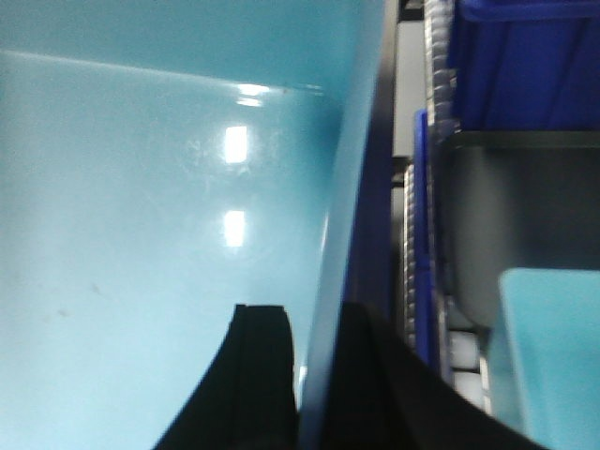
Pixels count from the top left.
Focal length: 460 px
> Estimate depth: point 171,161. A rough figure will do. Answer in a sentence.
The camera is separated from point 171,161 by 0.24m.
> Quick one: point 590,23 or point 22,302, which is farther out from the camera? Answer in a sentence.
Of the pair point 22,302 and point 590,23, the one farther out is point 590,23.
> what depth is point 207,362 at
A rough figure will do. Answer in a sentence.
The distance between the camera and point 207,362 comes out to 0.21m.
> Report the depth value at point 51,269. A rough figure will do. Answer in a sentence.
Point 51,269 appears at a camera distance of 0.23m.
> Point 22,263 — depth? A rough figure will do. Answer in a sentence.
The distance from the camera to point 22,263 is 0.23m.
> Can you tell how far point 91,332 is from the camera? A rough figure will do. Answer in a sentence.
From the lens, point 91,332 is about 0.21m away.
